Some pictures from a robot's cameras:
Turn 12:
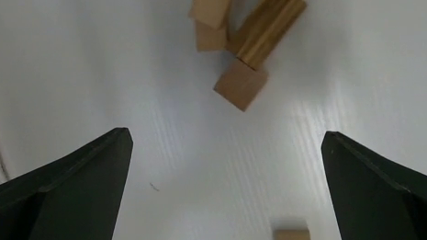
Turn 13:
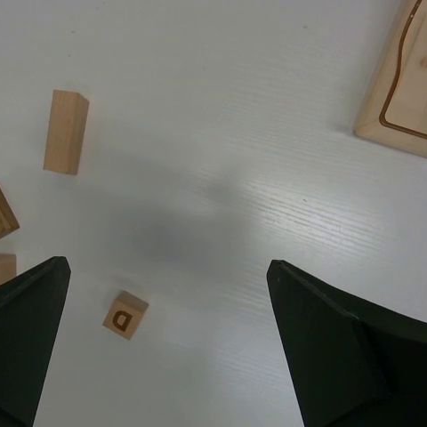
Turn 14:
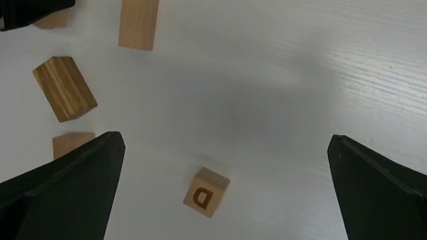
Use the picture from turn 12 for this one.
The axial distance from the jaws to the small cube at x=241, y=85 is 9.7 centimeters.
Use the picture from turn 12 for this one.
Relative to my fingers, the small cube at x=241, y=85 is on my right.
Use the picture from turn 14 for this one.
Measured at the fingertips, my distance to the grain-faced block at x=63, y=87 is 25.5 centimeters.
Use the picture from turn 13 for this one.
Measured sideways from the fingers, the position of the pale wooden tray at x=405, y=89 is 20.8 centimeters right.
